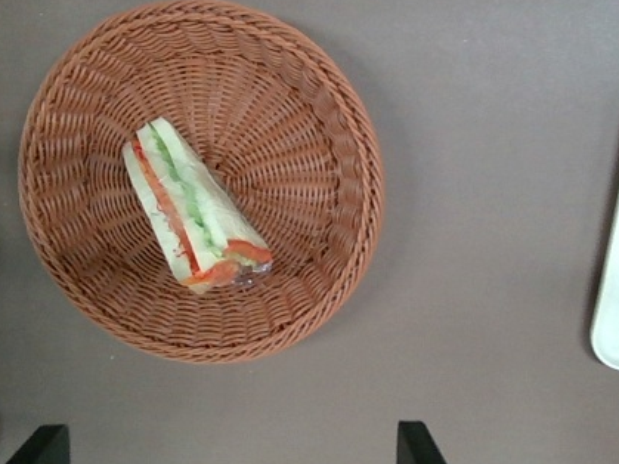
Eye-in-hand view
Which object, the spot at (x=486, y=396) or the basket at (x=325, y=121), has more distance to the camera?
The spot at (x=486, y=396).

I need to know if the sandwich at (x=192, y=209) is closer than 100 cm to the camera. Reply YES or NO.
YES.

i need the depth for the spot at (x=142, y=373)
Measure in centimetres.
55.7 cm.

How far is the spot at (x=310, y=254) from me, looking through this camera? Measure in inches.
19.8 in.

